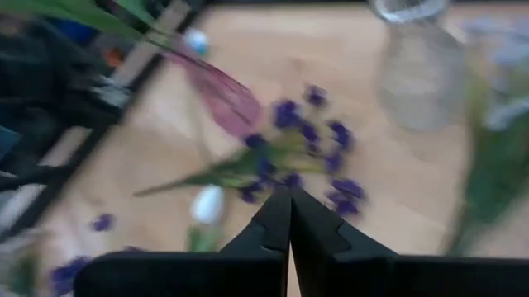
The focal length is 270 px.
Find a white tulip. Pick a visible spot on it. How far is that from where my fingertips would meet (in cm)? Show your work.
Where the fingertips would meet: pixel (292, 194), depth ~ 10.9 cm
White tulip: pixel (208, 203), depth ~ 32.2 cm
Forward = object depth - fingertip depth = 32.2 - 10.9 = 21.3 cm
Right of the fingertips ~ -8.0 cm
Down from the fingertips ~ 4.7 cm
Distance = sqrt(forward**2 + right**2 + down**2) = sqrt(21.3**2 + (-8.0)**2 + 4.7**2) = 23.2 cm
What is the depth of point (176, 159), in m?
0.445
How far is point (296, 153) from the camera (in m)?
0.323
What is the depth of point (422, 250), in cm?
21.6
